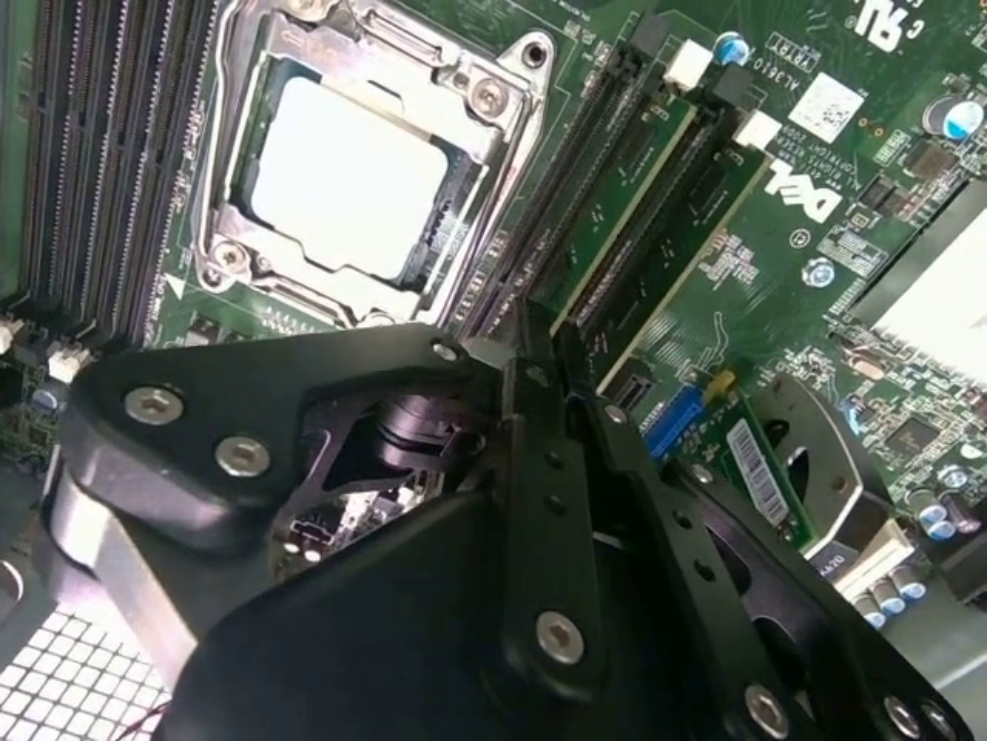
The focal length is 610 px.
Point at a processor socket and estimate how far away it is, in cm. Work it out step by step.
Position in the image: (375, 150)
Opposite edges: (216, 137), (509, 192)
Size in pixels = sqrt((509 - 216)**2 + (192 - 137)**2) = 298 px
Real size ~ 7.6 cm
Depth = focal length * real size / size in pixels = 610 * 7.6 / 298 = 15.6 cm
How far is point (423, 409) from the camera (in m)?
0.114
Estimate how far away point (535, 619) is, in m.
0.065
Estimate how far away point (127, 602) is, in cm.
7.0
